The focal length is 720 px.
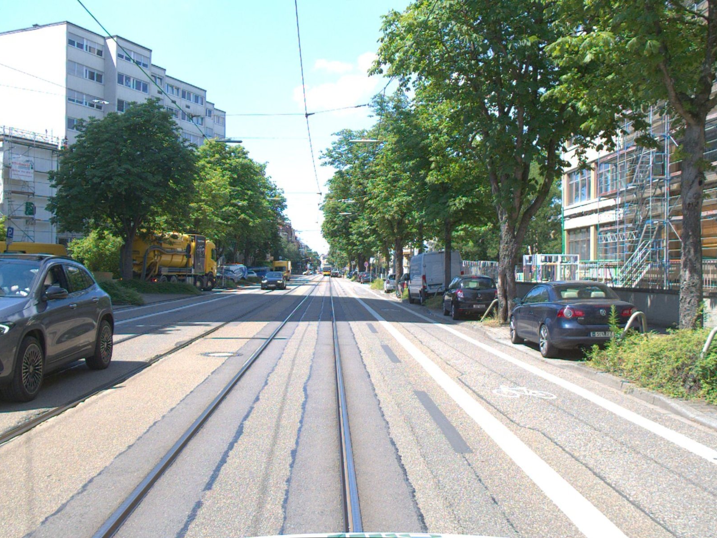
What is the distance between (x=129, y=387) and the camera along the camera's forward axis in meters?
9.20

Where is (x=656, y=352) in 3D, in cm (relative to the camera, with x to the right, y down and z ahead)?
(417, 111, 1022)

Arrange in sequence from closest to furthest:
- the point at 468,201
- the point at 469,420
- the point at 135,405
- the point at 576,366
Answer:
the point at 469,420 < the point at 135,405 < the point at 576,366 < the point at 468,201

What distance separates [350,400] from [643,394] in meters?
4.06

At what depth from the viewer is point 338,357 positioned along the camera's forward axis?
43.1ft

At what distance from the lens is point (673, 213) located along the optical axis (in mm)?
38478

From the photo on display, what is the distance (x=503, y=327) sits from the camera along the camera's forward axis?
20097 mm

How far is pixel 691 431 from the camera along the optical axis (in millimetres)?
7537

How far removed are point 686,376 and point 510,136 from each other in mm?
10540

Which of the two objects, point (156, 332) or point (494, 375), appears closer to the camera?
point (494, 375)

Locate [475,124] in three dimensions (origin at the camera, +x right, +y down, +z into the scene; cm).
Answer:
(310, -365, 1919)

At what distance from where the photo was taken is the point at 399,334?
697 inches

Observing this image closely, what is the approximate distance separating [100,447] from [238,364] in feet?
18.5

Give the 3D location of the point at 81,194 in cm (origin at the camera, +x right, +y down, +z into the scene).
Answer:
(-1581, -404, 4106)

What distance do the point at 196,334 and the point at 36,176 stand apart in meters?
52.5

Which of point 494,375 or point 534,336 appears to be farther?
point 534,336

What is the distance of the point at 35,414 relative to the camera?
7554 mm

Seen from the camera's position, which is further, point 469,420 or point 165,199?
point 165,199

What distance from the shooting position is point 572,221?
53919mm

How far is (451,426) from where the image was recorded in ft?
23.7

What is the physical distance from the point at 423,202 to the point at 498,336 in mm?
15036

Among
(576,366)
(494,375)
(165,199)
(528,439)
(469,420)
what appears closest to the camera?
(528,439)

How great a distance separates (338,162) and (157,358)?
4095 cm
